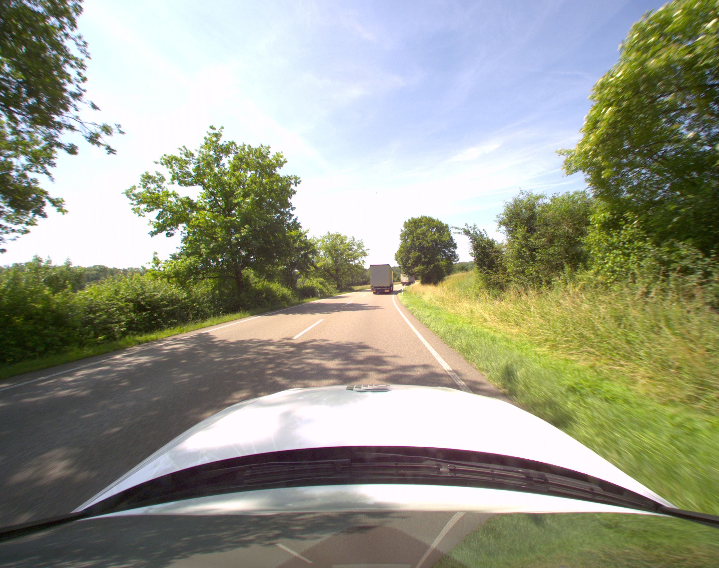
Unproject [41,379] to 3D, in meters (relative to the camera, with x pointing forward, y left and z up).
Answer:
(4.70, 5.65, -1.68)

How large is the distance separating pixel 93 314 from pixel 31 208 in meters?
3.43

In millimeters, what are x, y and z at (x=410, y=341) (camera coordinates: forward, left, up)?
(7075, -1209, -1532)

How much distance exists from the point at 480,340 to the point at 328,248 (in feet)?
144

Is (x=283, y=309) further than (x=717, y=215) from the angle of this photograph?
Yes

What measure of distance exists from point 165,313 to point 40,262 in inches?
816

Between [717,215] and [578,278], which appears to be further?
[578,278]

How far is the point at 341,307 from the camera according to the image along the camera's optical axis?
1773cm

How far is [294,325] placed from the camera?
10284 mm

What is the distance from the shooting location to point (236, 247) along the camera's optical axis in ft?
49.9

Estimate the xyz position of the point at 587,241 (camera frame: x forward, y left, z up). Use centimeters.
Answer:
(797, -660, 120)

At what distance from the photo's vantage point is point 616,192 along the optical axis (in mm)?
7413

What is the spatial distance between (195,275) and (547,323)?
17849mm

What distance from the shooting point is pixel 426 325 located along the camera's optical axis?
9.47m

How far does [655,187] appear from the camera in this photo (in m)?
5.78

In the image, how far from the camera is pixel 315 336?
25.9 ft

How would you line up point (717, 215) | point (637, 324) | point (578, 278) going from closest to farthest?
point (637, 324) → point (717, 215) → point (578, 278)

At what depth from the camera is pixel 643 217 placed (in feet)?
20.6

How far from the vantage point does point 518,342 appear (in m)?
6.38

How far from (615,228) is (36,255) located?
36253 millimetres

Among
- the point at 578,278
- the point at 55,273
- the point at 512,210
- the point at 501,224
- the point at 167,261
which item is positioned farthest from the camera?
the point at 55,273

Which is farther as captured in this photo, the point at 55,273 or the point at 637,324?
the point at 55,273

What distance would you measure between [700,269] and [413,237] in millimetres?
40353
